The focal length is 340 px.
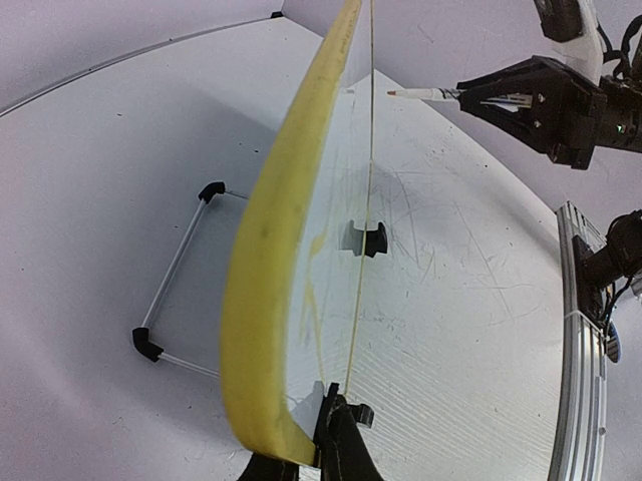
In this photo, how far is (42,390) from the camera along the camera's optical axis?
0.514 feet

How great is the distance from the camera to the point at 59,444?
143 mm

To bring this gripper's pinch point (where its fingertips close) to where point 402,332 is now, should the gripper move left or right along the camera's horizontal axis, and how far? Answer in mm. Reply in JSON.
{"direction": "right", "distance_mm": 80}

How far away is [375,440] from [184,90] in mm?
412

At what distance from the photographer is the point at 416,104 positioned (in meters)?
0.576

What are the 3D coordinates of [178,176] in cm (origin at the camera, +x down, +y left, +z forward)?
(-5.3, 12.3, 29.4)

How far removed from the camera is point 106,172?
266 millimetres

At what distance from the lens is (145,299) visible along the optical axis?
0.730ft

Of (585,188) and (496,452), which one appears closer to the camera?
(496,452)

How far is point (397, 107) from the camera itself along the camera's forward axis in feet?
1.760

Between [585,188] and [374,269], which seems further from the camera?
[585,188]

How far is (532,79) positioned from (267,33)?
49.2cm

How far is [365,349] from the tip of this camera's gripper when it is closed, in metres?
0.181

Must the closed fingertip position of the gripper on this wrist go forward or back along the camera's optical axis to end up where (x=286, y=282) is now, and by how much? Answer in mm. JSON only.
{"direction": "back", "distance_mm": 41}

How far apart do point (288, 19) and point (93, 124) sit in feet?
1.659

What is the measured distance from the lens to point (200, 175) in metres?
0.304

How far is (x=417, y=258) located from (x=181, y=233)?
0.767 feet

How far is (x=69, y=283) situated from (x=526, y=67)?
0.380 metres

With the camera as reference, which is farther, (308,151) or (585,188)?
(585,188)

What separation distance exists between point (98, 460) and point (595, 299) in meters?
0.673

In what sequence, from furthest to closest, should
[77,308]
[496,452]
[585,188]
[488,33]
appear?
1. [585,188]
2. [488,33]
3. [496,452]
4. [77,308]

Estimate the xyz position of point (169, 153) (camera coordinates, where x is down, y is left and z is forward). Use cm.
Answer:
(-7.8, 13.9, 30.5)

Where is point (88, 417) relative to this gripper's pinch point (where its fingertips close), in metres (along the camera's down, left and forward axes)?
(0.063, 0.141, 0.068)

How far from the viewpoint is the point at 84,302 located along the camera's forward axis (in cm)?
20.2

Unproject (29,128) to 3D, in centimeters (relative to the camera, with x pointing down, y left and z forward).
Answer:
(-10.9, 29.1, 25.6)

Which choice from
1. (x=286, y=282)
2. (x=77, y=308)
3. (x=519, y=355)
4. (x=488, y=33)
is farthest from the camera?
(x=488, y=33)

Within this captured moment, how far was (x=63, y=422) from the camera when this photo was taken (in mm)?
152
